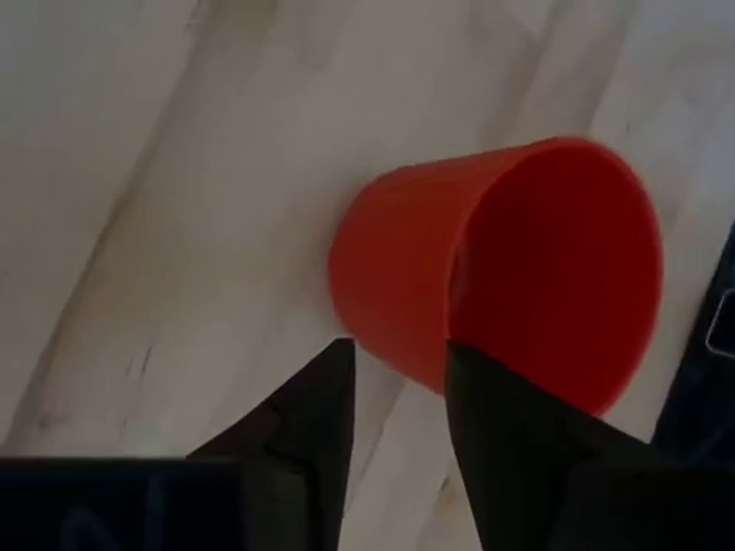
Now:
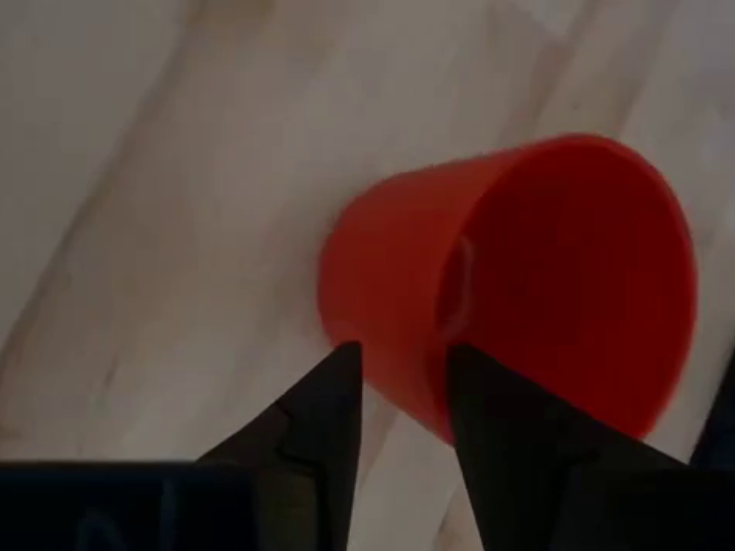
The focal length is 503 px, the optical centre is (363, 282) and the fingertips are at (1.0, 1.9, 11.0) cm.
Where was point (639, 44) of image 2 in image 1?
[608, 37]
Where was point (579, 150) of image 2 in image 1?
[565, 153]
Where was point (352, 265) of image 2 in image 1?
[364, 253]
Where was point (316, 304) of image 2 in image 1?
[328, 287]
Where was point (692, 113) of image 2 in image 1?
[656, 99]
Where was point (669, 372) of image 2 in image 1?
[636, 346]
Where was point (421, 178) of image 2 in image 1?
[422, 176]
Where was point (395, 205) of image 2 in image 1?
[401, 199]
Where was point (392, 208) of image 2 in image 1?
[399, 202]
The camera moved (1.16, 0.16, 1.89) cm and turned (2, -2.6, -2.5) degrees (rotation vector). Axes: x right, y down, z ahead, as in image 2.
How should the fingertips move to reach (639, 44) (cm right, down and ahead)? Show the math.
In image 1: (608, 37)
Lens distortion: small, but the point shifts too little to triangulate reliably
Depth ≈ 24.0 cm
Right of the camera ≈ 13.4 cm
Down from the camera ≈ -11.5 cm
Offset = (right, down, depth) - fingertips = (13.4, -11.5, 24.0) - (1.0, 1.9, 11.0) = (12.4, -13.4, 13.0) cm
Between the fingers? no
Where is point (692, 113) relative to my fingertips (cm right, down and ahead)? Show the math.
In image 1: (656, 99)
Lens distortion: small
Corrected for the turn = (656, 99) rotated by (-2, 2.6, 2.5) degrees = (691, 127)
Shift in y = 127 - 113 = 14 px
Pixels from centre = 127 - 282 = -155 px
Depth = (focal length * move down - pixels from centre * move ahead) / shift = (503 * 0.16 - (-155) * 1.89) / 14 = (80.48 - (-292.95)) / 14 = 373.43 / 14 = 26.7 cm
Right of the camera ≈ 17.7 cm
Down from the camera ≈ -9.1 cm
Offset = (right, down, depth) - fingertips = (17.7, -9.1, 26.7) - (1.0, 1.9, 11.0) = (16.7, -11.0, 15.7) cm
Between the fingers? no
